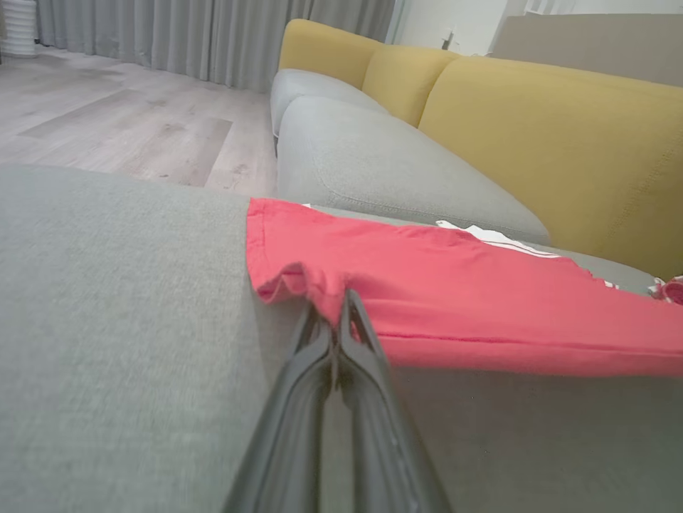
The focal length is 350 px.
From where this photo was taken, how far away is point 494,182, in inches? Around 38.3 inches.
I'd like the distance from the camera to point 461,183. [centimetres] I'd estimate 79.1 centimetres.
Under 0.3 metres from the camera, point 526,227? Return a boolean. false
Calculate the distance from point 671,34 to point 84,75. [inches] ~117.6 inches
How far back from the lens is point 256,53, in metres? I'd say 3.232 metres.
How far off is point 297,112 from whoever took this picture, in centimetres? Somewhere near 127.7 centimetres.
